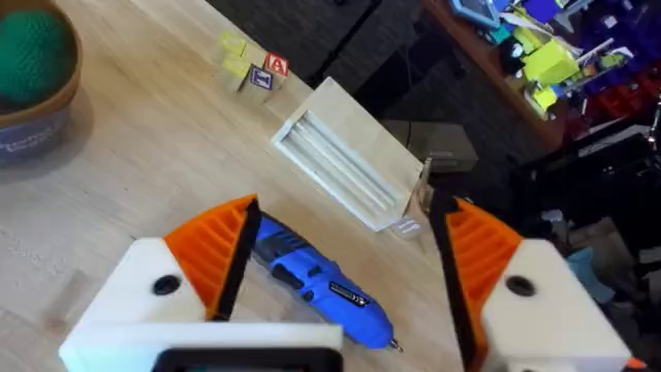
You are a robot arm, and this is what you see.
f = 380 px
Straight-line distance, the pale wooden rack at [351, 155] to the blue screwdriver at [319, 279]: 6.6in.
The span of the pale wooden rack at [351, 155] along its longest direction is 7.3in.
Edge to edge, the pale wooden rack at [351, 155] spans 4.8in.
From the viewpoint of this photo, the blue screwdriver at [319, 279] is 15.0in away.
